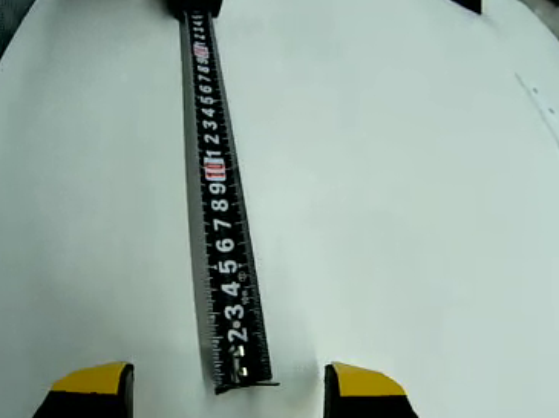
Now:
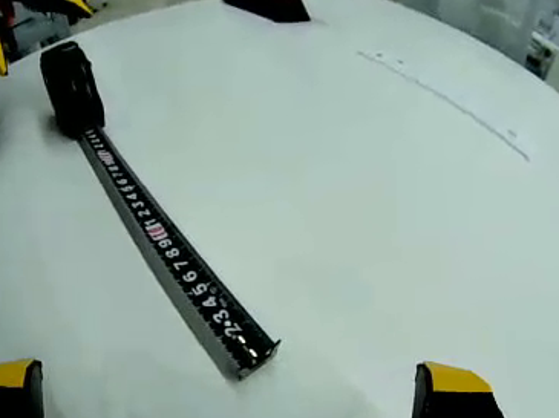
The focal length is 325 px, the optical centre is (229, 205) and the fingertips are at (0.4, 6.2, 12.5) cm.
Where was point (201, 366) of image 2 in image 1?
[186, 357]
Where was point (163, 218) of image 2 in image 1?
[230, 155]
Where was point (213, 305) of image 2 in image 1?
[232, 294]
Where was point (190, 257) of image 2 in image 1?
[237, 222]
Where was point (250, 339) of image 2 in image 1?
[249, 356]
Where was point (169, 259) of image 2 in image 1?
[211, 212]
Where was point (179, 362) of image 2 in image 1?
[166, 339]
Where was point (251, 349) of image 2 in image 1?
[244, 368]
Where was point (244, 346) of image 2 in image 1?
[237, 361]
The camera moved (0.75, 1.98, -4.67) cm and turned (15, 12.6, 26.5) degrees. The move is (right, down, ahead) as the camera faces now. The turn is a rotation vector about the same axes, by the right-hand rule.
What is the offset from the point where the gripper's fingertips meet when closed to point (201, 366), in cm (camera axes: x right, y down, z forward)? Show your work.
Same point in image 1: (186, 357)
Lens distortion: noticeable, but triangulation still works here
Corrected for the turn = (186, 357) rotated by (-15, -12.6, -26.5) degrees = (210, 506)
Disparity in y = 506 - 366 = 140 px
Pixels from centre = 506 - 205 = 301 px
Depth = (focal length · move down - pixels from centre · move ahead) / disparity = (325 · 1.98 - 301 · (-4.67)) / 140 = (643.5 - (-1405.67)) / 140 = 2049.17 / 140 = 14.6 cm
Right of the camera ≈ -1.4 cm
Down from the camera ≈ 8.0 cm
Offset = (right, down, depth) - fingertips = (-1.4, 8.0, 14.6) - (0.4, 6.2, 12.5) = (-1.8, 1.8, 2.1) cm
Would closing now pinch that exact spot? no
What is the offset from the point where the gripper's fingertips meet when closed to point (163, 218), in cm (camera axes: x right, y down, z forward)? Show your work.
Same point in image 1: (230, 155)
Lens distortion: small
Corrected for the turn = (230, 155) rotated by (-15, -12.6, -26.5) degrees = (156, 259)
Disparity in y = 259 - 218 = 41 px
Pixels from centre = 259 - 205 = 54 px
Depth = (focal length · move down - pixels from centre · move ahead) / disparity = (325 · 1.98 - 54 · (-4.67)) / 41 = (643.5 - (-252.18)) / 41 = 895.68 / 41 = 21.8 cm
Right of the camera = (x - centre x) · depth / focal length = (163 - 229) · 21.8 / 325 = -4.4 cm
Down from the camera = (y - centre y) · depth / focal length = (218 - 205) · 21.8 / 325 = 0.9 cm
Offset = (right, down, depth) - fingertips = (-4.4, 0.9, 21.8) - (0.4, 6.2, 12.5) = (-4.8, -5.3, 9.3) cm
Would closing now pinch that exact spot? no
